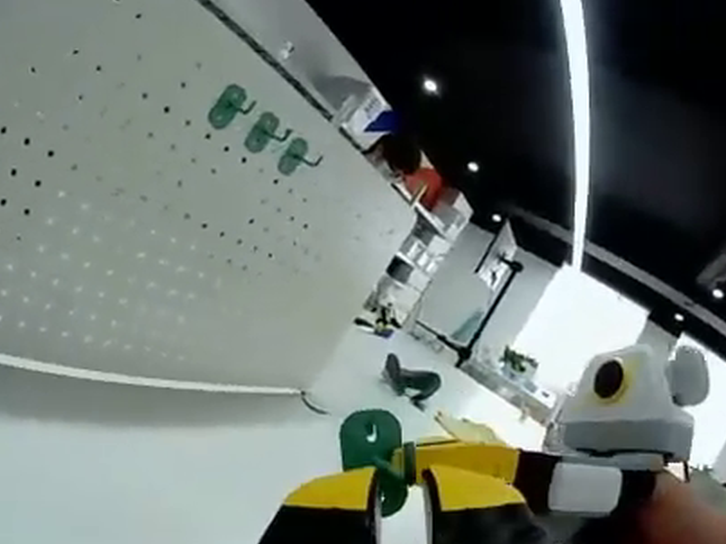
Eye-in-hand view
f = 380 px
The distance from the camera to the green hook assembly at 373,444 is 13.2 cm.
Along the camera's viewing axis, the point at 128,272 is 32.3 cm out.
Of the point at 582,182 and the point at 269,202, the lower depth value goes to the point at 269,202.
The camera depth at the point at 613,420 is 16.0 cm.
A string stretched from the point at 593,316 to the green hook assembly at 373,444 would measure 586.6 cm.
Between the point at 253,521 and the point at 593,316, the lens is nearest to the point at 253,521.
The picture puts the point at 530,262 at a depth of 553.2 cm.
